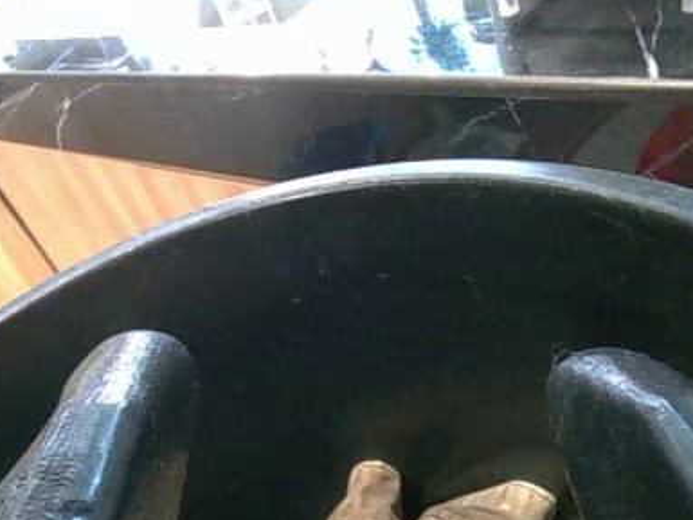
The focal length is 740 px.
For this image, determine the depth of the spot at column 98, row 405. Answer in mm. 74
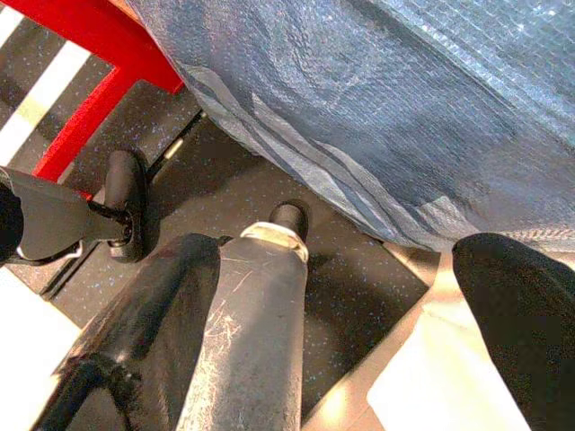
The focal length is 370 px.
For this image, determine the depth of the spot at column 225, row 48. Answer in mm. 210
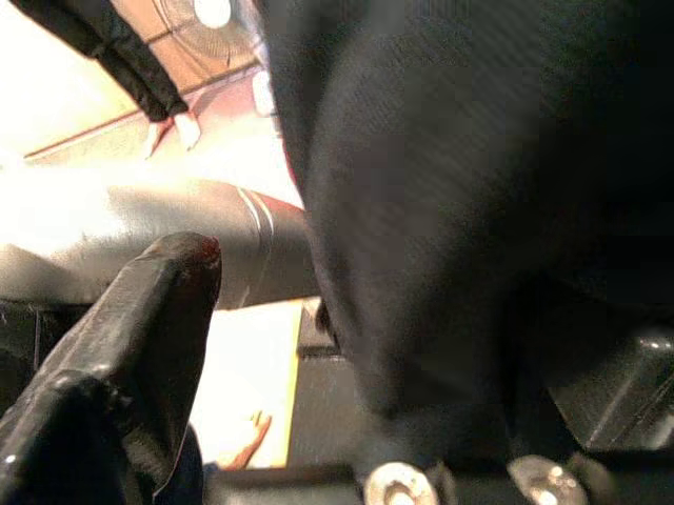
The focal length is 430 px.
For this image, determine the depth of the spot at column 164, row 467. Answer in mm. 66
